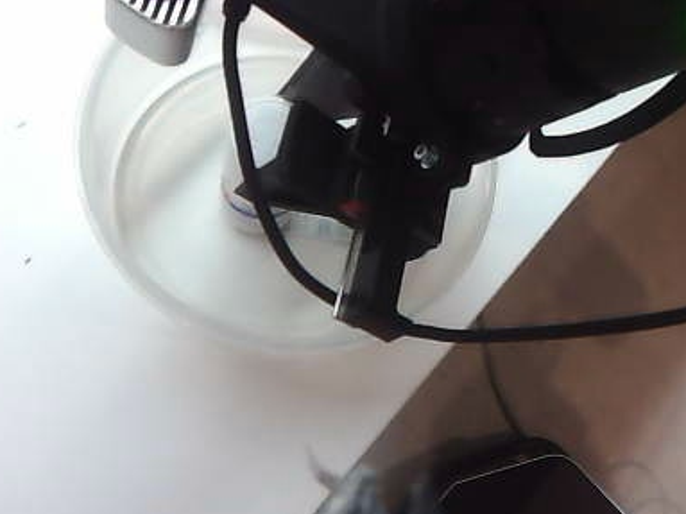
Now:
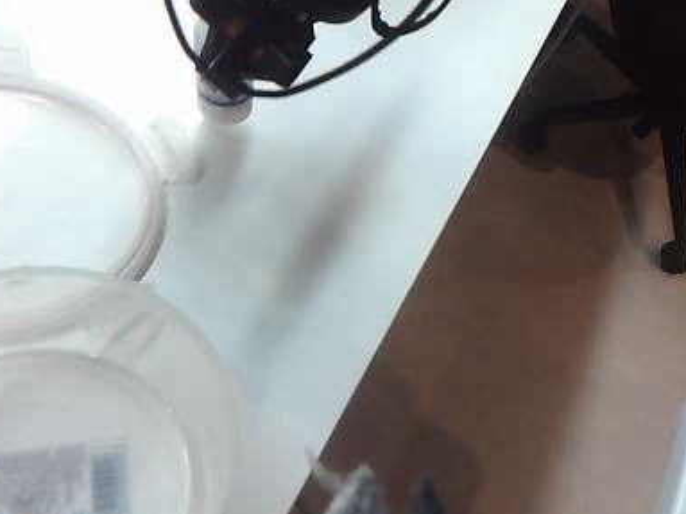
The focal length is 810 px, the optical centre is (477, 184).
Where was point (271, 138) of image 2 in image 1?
out of view
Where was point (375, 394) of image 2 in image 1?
hidden
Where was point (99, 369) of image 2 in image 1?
hidden
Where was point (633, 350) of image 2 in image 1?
out of view
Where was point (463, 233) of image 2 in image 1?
hidden
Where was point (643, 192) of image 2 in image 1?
out of view
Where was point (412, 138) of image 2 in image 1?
out of view
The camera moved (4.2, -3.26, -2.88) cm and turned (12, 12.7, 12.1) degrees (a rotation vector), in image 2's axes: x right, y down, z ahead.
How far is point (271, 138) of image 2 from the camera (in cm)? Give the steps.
Match in image 1: out of view, so can't triangulate
Depth ≈ 52.5 cm
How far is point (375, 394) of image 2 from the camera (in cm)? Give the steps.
Match in image 1: hidden, so can't triangulate
Depth ≈ 130.0 cm
